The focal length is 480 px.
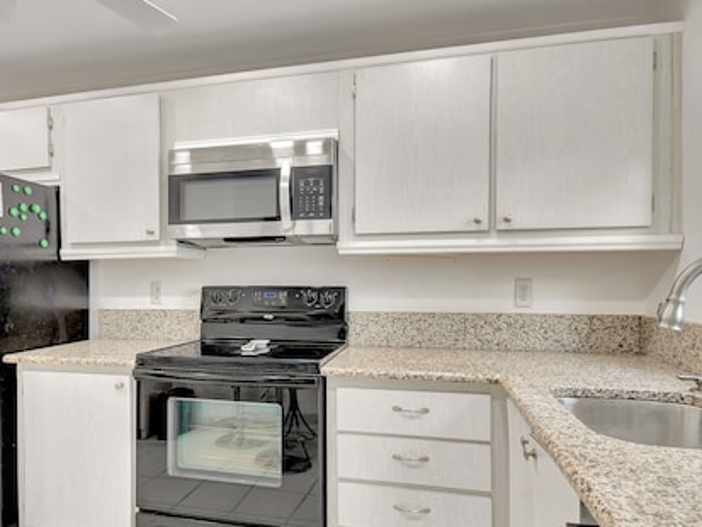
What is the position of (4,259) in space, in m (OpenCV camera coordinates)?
(-1.53, -0.02, 1.95)

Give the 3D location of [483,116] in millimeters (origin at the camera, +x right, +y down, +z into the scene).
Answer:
(507, -577, 1945)

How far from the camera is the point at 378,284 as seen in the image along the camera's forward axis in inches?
90.5

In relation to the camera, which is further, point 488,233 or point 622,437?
point 488,233

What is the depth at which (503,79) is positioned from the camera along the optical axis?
1926mm

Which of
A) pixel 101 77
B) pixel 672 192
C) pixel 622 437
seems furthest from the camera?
pixel 101 77

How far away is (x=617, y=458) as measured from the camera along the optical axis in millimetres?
917

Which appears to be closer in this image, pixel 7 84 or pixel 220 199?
pixel 220 199

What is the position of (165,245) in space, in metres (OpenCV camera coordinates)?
(-0.88, -0.09, 2.17)

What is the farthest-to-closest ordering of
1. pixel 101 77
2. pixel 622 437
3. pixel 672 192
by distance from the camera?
1. pixel 101 77
2. pixel 672 192
3. pixel 622 437

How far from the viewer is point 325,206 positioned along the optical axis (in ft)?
6.52

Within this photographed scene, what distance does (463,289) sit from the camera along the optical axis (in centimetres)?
225

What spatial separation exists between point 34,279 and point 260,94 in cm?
138

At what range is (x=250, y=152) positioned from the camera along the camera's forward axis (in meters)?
2.04

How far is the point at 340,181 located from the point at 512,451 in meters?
1.19

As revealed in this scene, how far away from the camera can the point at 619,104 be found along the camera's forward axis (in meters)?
1.88

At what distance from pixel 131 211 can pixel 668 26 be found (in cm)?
227

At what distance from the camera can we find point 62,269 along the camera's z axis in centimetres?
230

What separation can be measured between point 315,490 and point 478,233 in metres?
1.16

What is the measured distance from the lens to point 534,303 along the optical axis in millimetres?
2212

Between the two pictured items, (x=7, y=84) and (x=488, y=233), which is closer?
(x=488, y=233)

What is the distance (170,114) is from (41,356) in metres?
1.22

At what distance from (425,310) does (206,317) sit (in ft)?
3.52
